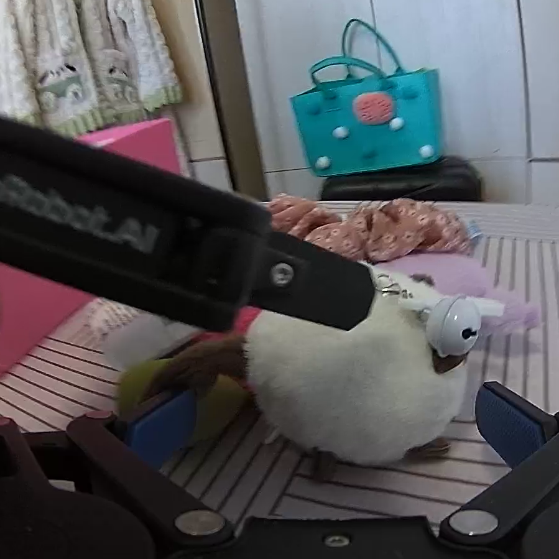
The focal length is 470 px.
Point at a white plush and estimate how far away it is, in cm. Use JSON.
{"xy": [364, 393], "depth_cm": 14.8}
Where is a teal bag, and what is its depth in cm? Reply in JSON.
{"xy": [378, 122], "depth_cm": 92.4}
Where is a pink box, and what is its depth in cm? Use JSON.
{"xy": [36, 304], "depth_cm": 28.3}
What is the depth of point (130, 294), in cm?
6.9
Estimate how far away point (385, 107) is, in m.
0.905
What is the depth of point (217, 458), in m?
0.182
